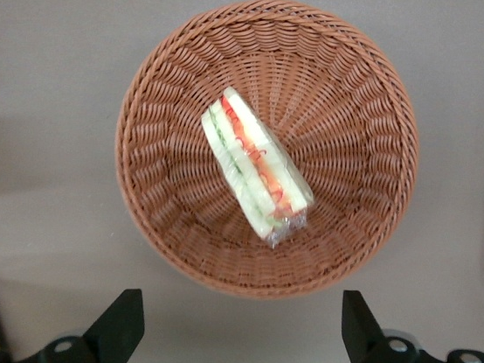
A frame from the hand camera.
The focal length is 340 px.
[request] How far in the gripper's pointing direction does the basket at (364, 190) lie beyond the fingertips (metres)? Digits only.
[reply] 0.21
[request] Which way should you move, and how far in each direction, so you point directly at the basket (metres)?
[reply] right 0.12; up 0.01
